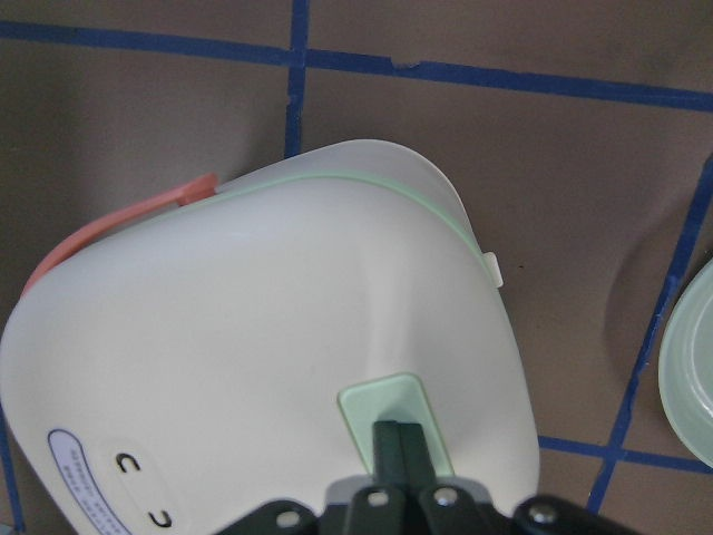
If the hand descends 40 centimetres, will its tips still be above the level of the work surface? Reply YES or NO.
NO
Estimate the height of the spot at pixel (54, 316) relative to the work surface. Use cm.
18.5 centimetres
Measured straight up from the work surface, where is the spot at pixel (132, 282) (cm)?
18.3 centimetres
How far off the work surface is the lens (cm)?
31.3 centimetres
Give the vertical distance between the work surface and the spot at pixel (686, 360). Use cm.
1.8 centimetres
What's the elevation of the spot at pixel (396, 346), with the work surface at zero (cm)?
18.2 centimetres
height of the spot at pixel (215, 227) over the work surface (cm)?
17.4 centimetres
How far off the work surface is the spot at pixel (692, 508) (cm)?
0.0 centimetres
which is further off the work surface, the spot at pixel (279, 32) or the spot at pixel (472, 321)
the spot at pixel (472, 321)
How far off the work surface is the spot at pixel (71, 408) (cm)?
18.8 centimetres
